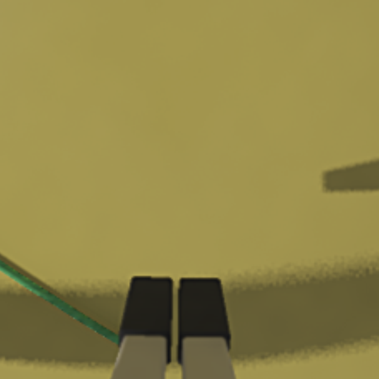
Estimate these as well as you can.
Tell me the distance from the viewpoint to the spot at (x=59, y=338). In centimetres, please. ~16.4 cm.
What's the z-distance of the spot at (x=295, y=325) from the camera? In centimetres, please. ~16.6 cm.
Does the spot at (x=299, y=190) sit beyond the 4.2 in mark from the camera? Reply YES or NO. YES.
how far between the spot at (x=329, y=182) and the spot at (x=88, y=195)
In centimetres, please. ~7.8 cm.
